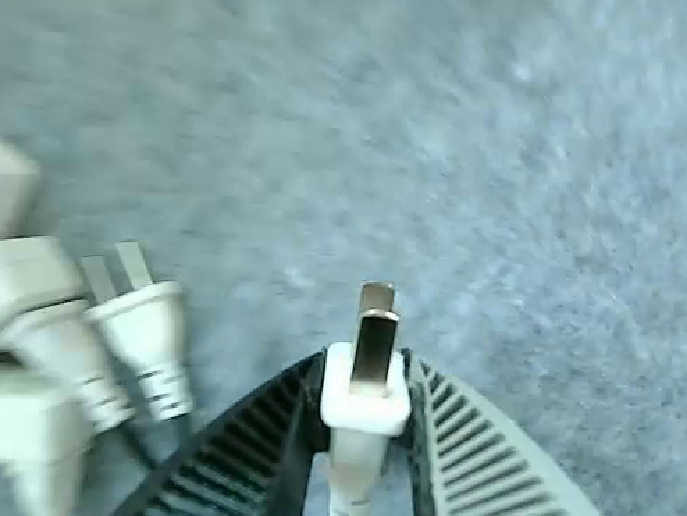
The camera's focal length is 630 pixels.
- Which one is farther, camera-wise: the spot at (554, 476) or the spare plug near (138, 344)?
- The spare plug near (138, 344)
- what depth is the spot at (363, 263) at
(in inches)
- 6.5 inches
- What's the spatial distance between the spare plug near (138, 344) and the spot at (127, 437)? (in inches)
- 1.2 inches
